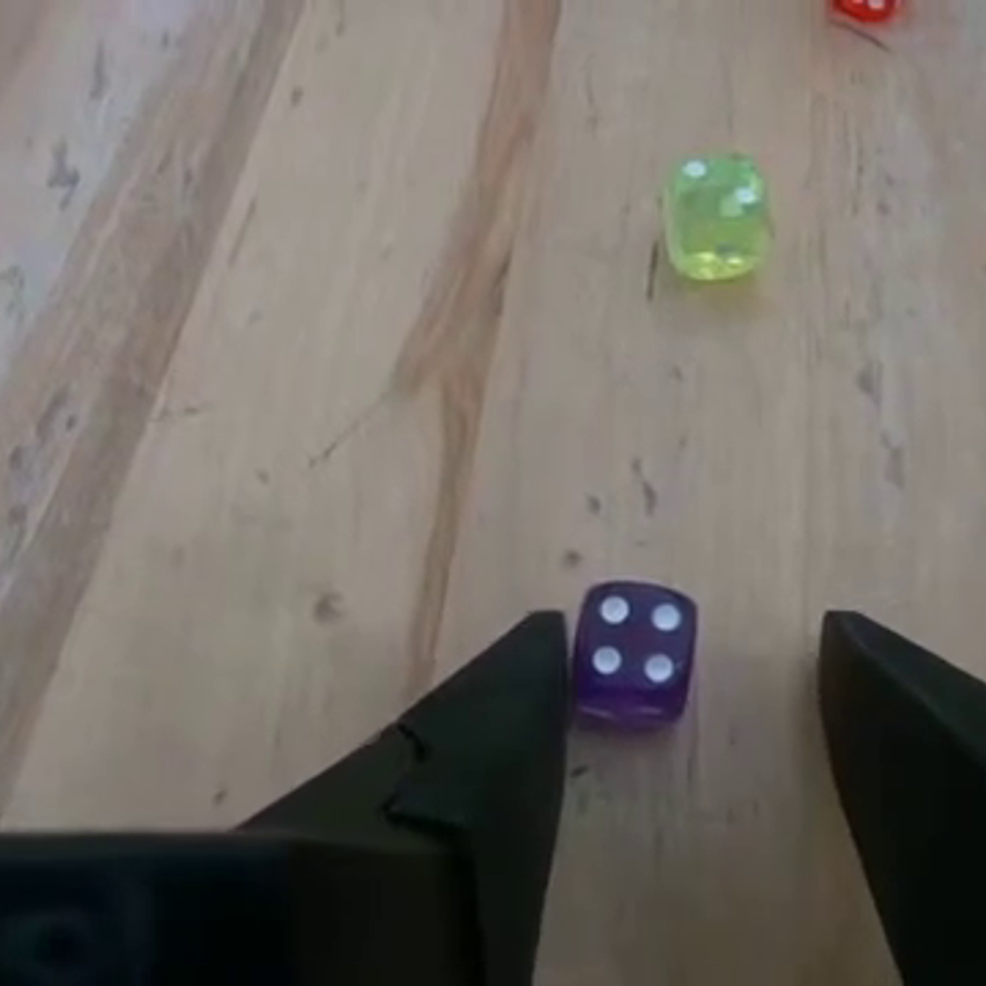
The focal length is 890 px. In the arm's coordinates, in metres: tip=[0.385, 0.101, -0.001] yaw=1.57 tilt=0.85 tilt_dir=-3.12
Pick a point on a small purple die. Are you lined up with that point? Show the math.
Small purple die: at (634, 658)
Where the gripper would land, going straight down: (689, 647)
Error right in the picture ≈ -0.007 m
Error up in the picture ≈ -0.003 m
Picture right, in the arm's axes = (cos(yaw), sin(yaw)) = (cos(1.57), sin(1.57)) = (0.001, 1.000)
Picture up, in the arm's axes = (-sin(yaw), cos(yaw)) = (-1.000, 0.001)
Move = error right × picture right + error up × picture up = -0.007 × (0.001, 1.000) + (-0.003) × (-1.000, 0.001) = (0.003, -0.007) m
New position = tip + move = (0.385, 0.101) + (0.003, -0.007) = (0.388, 0.094) m
Distance to move = √(0.003² + (-0.007)²) = 0.008 m
Lined up (within 0.02 m)? 0.008 < 0.02, so yes
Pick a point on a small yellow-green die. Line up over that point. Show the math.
Small yellow-green die: at (716, 212)
Where the gripper would land, going straight down: (689, 647)
Error right in the picture ≈ 0.006 m
Error up in the picture ≈ 0.061 m
Picture right, in the arm's axes = (cos(yaw), sin(yaw)) = (cos(1.57), sin(1.57)) = (0.001, 1.000)
Picture up, in the arm's axes = (-sin(yaw), cos(yaw)) = (-1.000, 0.001)
Move = error right × picture right + error up × picture up = 0.006 × (0.001, 1.000) + 0.061 × (-1.000, 0.001) = (-0.061, 0.006) m
New position = tip + move = (0.385, 0.101) + (-0.061, 0.006) = (0.324, 0.107) m
Distance to move = √((-0.061)² + 0.006²) = 0.061 m
Lined up before the move (within 0.02 m)? 0.061 ≥ 0.02, so no
